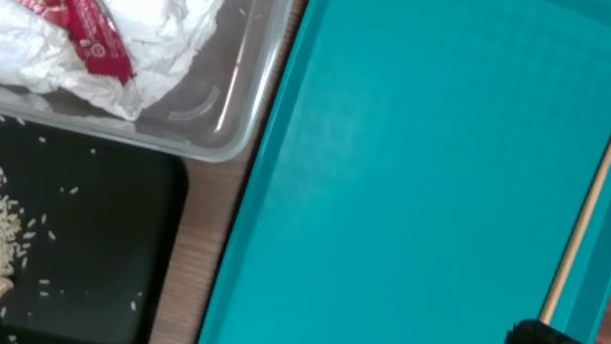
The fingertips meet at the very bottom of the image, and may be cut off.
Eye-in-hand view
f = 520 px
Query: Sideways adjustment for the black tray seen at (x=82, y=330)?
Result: 12.8 cm to the left.
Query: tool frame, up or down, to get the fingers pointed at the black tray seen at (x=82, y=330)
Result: Down.
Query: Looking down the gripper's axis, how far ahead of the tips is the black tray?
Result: 21.0 cm.
